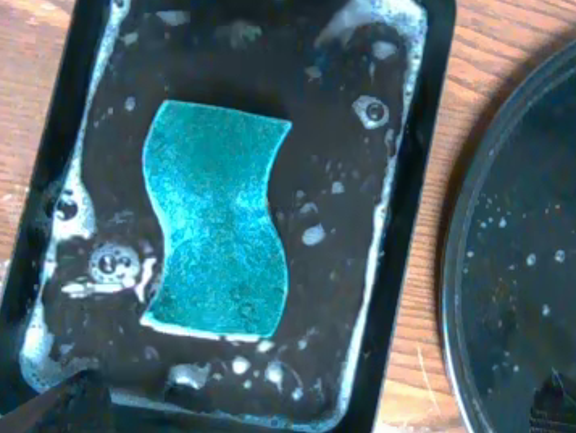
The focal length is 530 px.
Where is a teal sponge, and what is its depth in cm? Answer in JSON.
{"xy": [215, 222], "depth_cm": 28.5}
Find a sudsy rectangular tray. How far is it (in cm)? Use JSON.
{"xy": [70, 151], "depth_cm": 26.5}
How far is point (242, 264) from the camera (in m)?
0.29
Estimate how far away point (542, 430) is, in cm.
9.2
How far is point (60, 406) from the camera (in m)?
0.08
